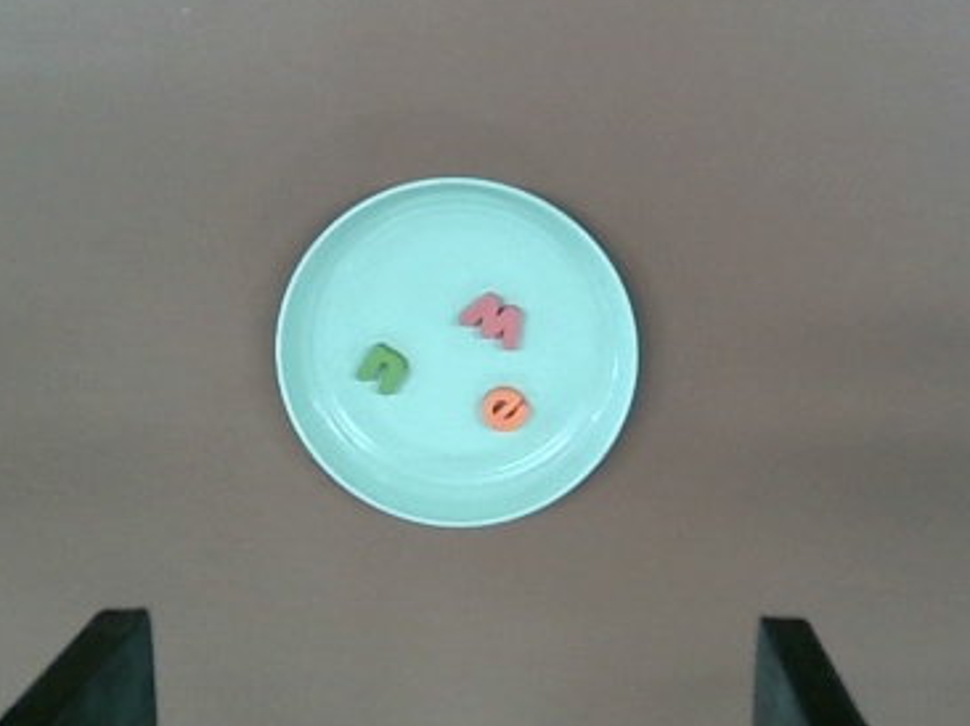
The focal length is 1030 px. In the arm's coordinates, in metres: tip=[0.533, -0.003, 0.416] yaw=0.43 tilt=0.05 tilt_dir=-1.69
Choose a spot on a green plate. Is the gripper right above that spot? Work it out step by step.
Green plate: at (337, 422)
Spot straight below the gripper: (524, 255)
Error right in the image: about -0.109 m
Error up in the image: about -0.095 m
Image right, in the arm's axes = (cos(yaw), sin(yaw)) = (cos(0.43), sin(0.43)) = (0.909, 0.417)
Image up, in the arm's axes = (-sin(yaw), cos(yaw)) = (-0.417, 0.909)
Move = error right * image right + error up * image up = -0.109 * (0.909, 0.417) + (-0.095) * (-0.417, 0.909) = (-0.059, -0.132) m
Goal = tip + move = (0.533, -0.003) + (-0.059, -0.132) = (0.474, -0.135) m
Distance to move = sqrt((-0.059)^2 + (-0.132)^2) = 0.145 m
Lined up (within 0.02 m)? 0.145 >= 0.02, so no
